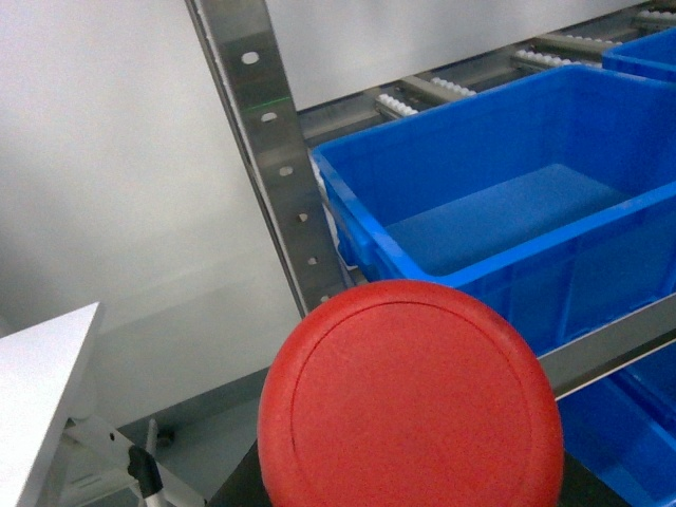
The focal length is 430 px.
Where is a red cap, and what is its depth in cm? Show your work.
Location: (407, 396)
Edges: (263, 393), (551, 393)
Apparent span = 551 − 263 = 288 px
Actual span ≈ 4.6 cm
Distance = focal length × actual span / apparent span = 430 × 4.6 / 288 = 6.9 cm
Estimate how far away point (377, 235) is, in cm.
39.6
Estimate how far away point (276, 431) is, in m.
0.068
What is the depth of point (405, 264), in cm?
35.7
